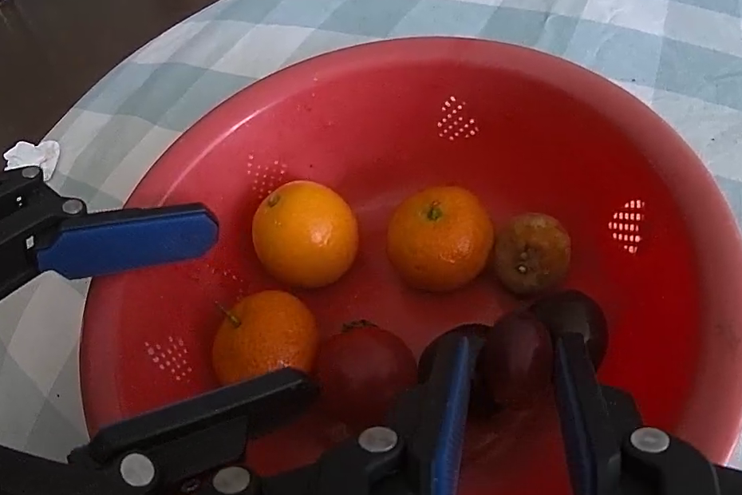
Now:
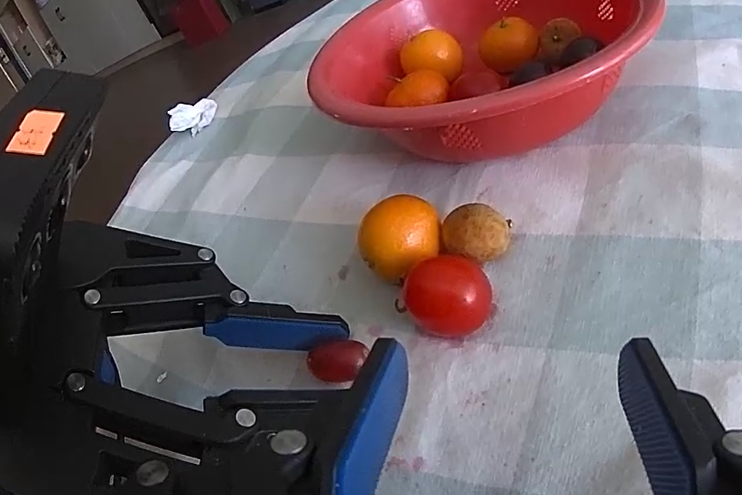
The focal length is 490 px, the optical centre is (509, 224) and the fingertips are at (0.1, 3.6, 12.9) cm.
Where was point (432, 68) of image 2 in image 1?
[297, 281]
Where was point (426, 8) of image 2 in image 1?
[325, 113]
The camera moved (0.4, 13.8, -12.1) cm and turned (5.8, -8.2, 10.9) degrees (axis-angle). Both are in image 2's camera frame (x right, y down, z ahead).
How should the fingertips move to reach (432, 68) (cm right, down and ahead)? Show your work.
Same point in image 1: (297, 281)
Lens distortion: large, but it has little effect on this depth
Without the rotation = (297, 281) rotated by (-5.8, 8.2, -10.9) degrees = (391, 360)
Disparity in y = 360 - 68 = 292 px
Pixels from centre = 360 - 224 = 136 px
Depth = (focal length * move down - pixels from centre * move ahead) / disparity = (490 * 13.8 - 136 * (-12.1)) / 292 = (6762 - (-1645.6)) / 292 = 8407.6 / 292 = 28.8 cm
Right of the camera ~ -4.7 cm
Down from the camera ~ -9.6 cm
Offset = (right, down, depth) - fingertips = (-4.7, -9.6, 28.8) - (0.1, 3.6, 12.9) = (-4.8, -13.2, 15.9) cm
Between the fingers? no
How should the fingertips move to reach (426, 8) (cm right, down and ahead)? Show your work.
Same point in image 1: (325, 113)
Lens distortion: too large to triangulate
Estimated depth ~ 31.3 cm
Right of the camera ~ -5.8 cm
Down from the camera ~ -15.0 cm
Offset = (right, down, depth) - fingertips = (-5.8, -15.0, 31.3) - (0.1, 3.6, 12.9) = (-5.9, -18.6, 18.4) cm
Between the fingers? no
